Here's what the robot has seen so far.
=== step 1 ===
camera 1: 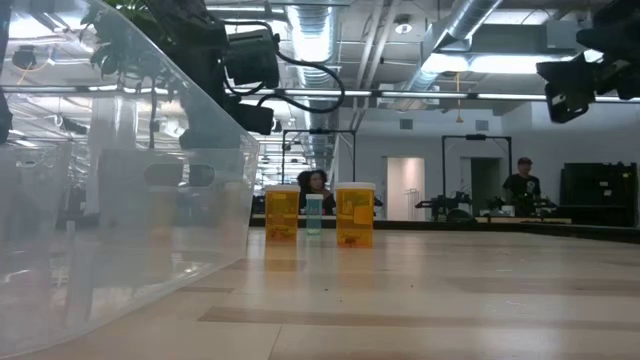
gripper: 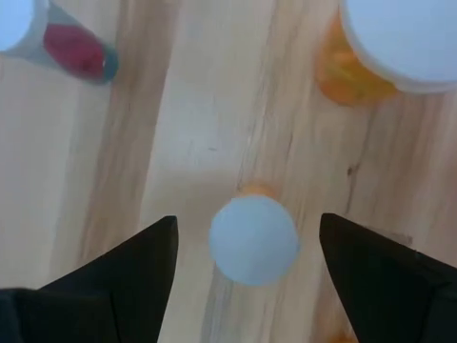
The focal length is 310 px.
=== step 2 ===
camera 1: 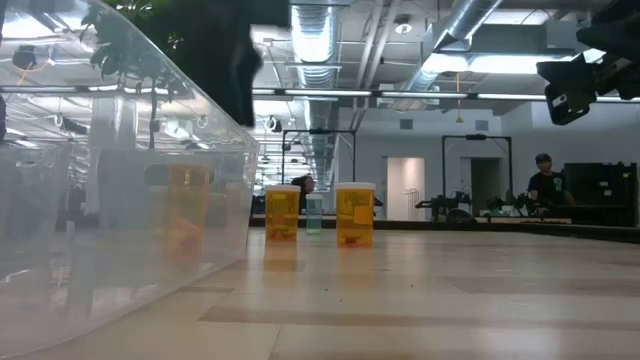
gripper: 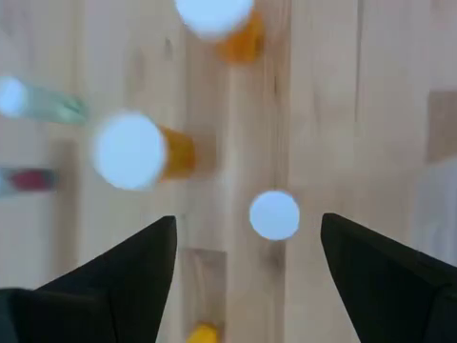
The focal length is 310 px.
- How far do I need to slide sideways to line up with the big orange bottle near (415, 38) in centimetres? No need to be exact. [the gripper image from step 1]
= right: 4
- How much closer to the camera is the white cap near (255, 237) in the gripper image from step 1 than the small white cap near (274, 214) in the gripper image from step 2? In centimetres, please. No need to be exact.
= 7
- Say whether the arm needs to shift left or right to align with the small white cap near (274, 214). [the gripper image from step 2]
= right
